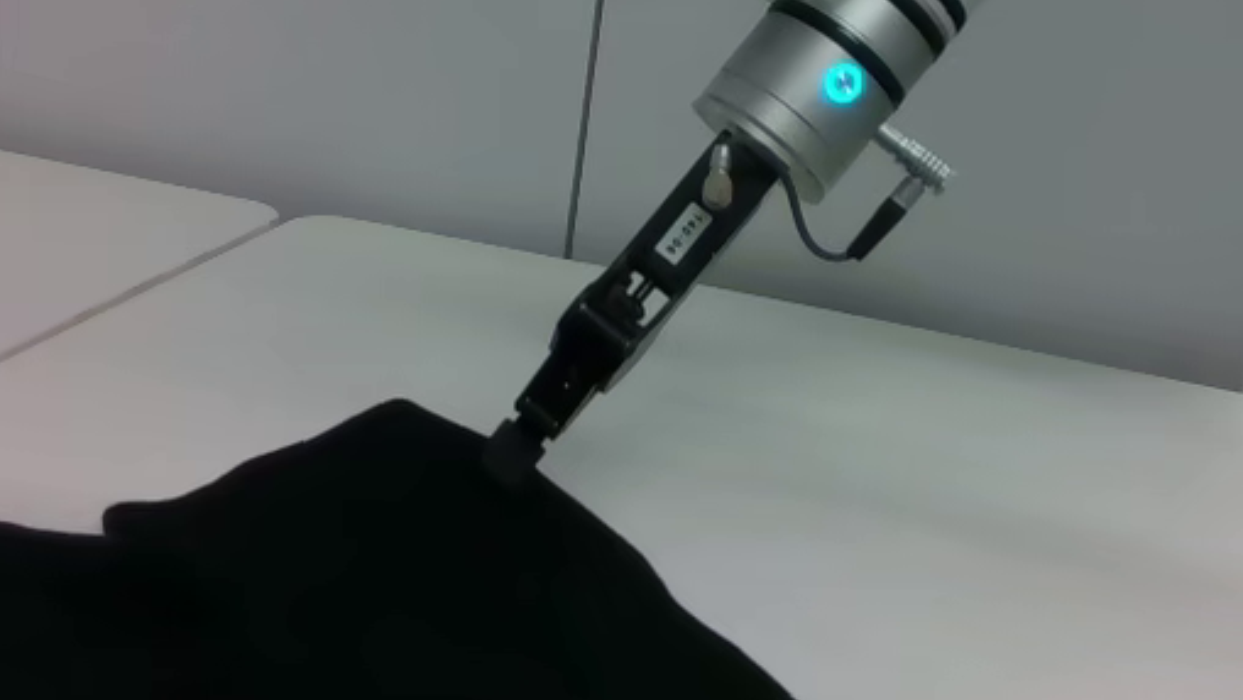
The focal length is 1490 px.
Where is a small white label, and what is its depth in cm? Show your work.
Location: (696, 221)
Edges: (664, 259), (703, 208)
Span in the image = sqrt((703 - 664)^2 + (259 - 208)^2) = 64 px
True span: about 2.1 cm
Distance from the camera = focal length * true span / span in the image = 1490 * 2.1 / 64 = 48.9 cm
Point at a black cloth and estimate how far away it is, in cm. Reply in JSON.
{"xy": [353, 603], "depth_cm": 44.6}
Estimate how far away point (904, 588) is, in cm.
51.6
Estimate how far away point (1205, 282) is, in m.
0.790
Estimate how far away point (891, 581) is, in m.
0.521
